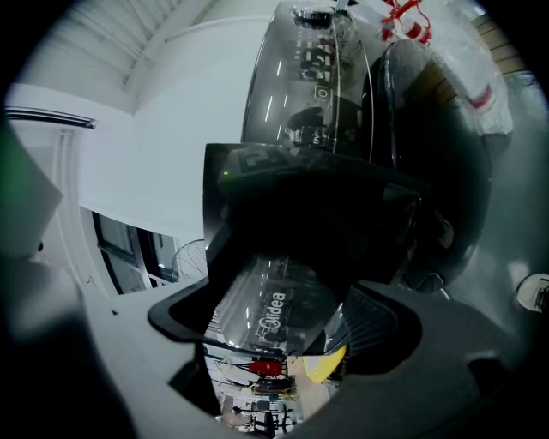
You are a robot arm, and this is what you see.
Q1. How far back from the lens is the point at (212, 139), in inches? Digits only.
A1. 33.0

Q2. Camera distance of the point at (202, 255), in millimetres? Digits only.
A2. 1121

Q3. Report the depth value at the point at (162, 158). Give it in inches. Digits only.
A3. 33.3

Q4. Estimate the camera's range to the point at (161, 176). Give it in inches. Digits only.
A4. 34.8

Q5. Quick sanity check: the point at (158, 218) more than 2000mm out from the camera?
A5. no

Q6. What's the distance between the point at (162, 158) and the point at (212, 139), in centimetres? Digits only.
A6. 50.1

